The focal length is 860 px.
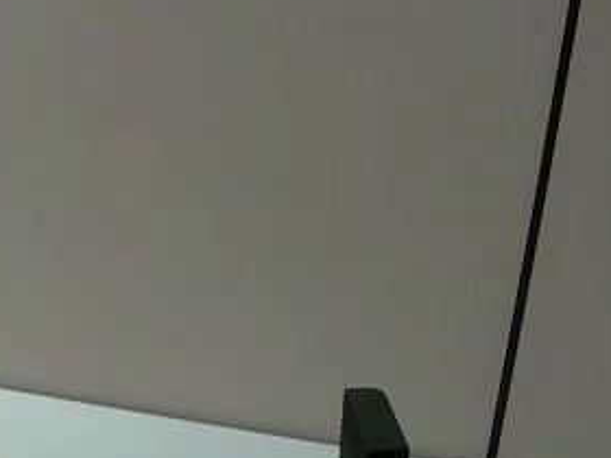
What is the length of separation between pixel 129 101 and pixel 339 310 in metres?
0.139

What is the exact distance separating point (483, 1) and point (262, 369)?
204mm

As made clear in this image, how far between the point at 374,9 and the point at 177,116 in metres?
0.097

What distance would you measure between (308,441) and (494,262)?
135 mm

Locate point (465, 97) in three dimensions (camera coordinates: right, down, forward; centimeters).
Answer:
(6.4, -5.5, 36.7)

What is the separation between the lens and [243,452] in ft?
1.413

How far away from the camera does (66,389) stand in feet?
1.495

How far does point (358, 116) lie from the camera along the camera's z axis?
0.375m

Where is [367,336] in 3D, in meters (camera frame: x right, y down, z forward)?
(0.028, 0.051, 0.424)

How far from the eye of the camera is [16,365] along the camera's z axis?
45.3cm

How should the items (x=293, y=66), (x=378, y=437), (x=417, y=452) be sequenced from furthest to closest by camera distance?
(x=417, y=452)
(x=293, y=66)
(x=378, y=437)

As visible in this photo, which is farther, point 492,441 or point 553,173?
point 492,441

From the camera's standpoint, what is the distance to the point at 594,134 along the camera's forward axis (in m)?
0.369

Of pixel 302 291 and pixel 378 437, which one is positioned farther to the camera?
pixel 302 291

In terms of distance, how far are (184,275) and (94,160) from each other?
0.072 meters

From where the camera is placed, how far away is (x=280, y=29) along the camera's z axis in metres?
0.360

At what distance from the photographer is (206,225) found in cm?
40.5

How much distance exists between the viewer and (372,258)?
40.4 cm

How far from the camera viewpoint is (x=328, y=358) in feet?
1.415

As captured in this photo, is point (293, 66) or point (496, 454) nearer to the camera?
point (293, 66)

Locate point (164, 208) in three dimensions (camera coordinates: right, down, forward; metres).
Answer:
(-0.067, -0.010, 0.403)

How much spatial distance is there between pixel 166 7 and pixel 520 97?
15.0 centimetres

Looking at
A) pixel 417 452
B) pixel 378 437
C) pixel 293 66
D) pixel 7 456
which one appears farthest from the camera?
pixel 417 452
